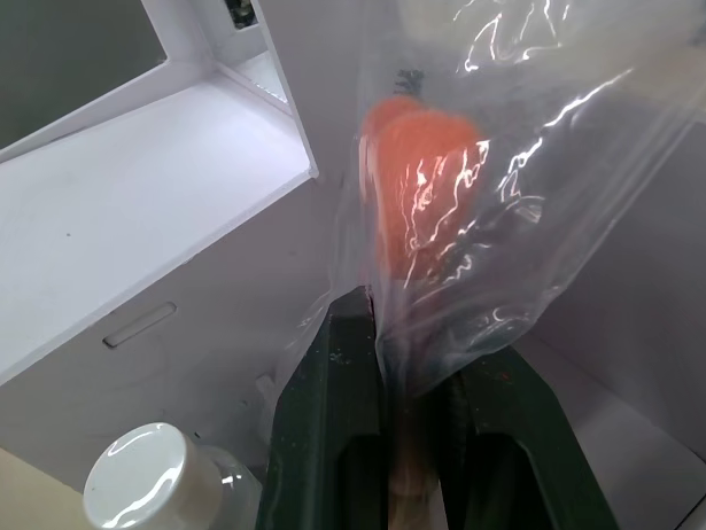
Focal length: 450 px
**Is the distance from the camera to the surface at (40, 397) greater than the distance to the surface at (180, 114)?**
nope

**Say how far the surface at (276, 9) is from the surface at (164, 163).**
approx. 10.0 cm

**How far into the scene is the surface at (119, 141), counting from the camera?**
approx. 20.5 cm

